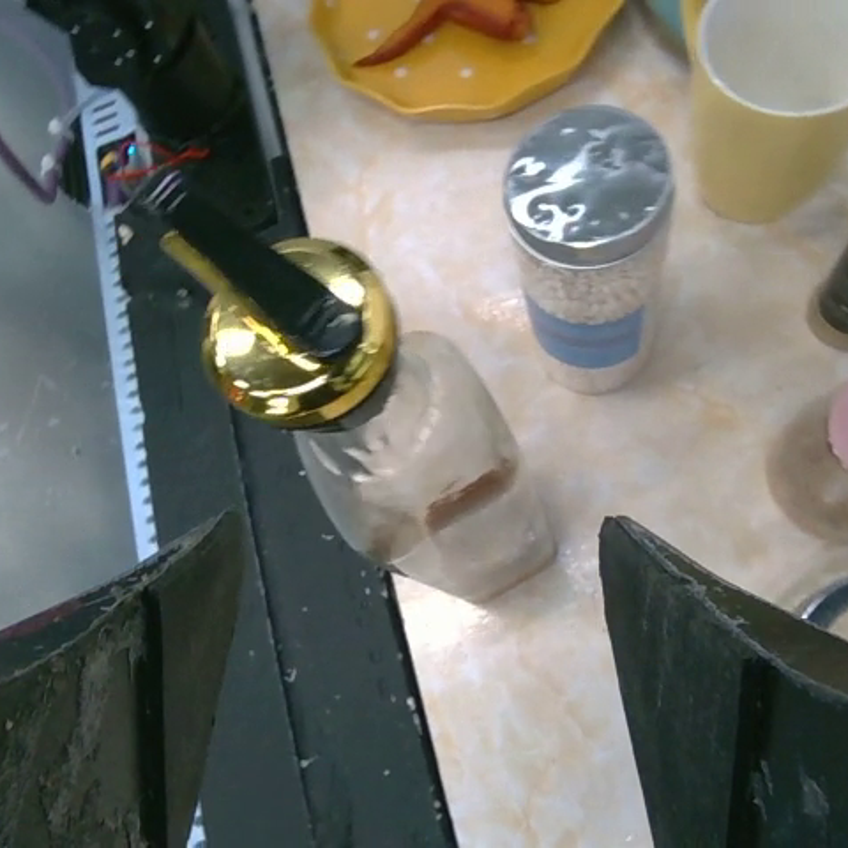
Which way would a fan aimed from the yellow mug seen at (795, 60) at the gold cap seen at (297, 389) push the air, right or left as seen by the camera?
Left.
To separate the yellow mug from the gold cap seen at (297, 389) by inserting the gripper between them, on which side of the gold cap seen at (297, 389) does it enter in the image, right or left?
Right.
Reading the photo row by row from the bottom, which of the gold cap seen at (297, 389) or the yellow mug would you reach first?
The gold cap.
